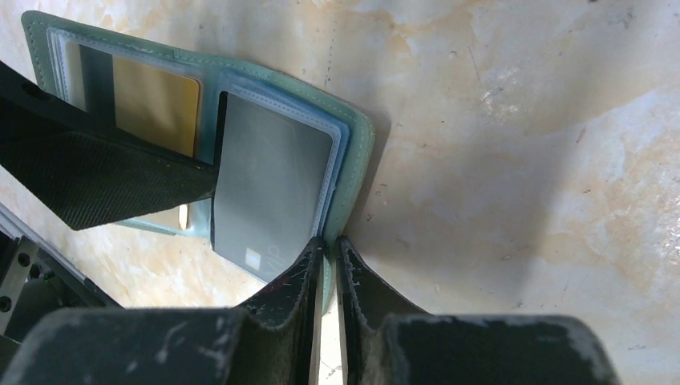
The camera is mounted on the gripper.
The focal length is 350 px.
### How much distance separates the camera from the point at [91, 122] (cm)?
13.4 cm.

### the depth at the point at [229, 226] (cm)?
17.5 cm.

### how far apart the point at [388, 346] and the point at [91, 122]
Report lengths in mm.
151 mm.

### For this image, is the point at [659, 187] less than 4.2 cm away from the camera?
Nope.

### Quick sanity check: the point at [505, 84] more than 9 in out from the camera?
Nope.

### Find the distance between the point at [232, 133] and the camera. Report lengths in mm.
151 mm.

